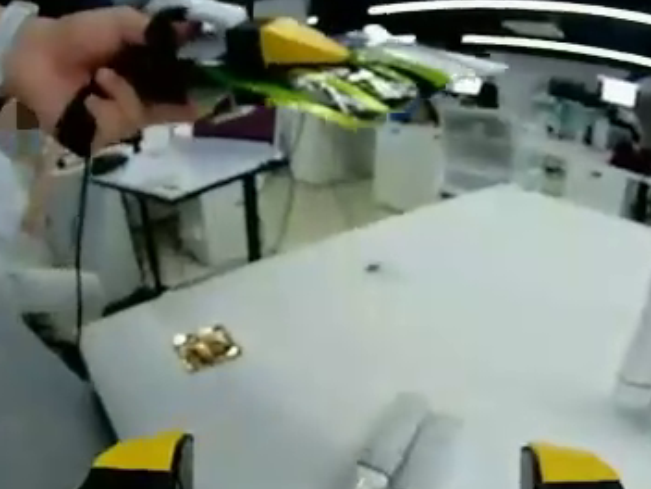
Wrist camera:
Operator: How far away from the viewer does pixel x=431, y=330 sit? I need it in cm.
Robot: 42.7 centimetres
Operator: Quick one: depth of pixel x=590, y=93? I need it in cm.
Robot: 379.5 centimetres
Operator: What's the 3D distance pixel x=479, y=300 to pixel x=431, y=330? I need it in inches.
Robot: 4.1 inches
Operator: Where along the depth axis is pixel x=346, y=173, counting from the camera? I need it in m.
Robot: 3.744 metres
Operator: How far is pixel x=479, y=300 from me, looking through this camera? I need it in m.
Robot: 0.485 metres
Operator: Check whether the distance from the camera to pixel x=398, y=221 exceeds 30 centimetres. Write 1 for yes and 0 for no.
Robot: 1
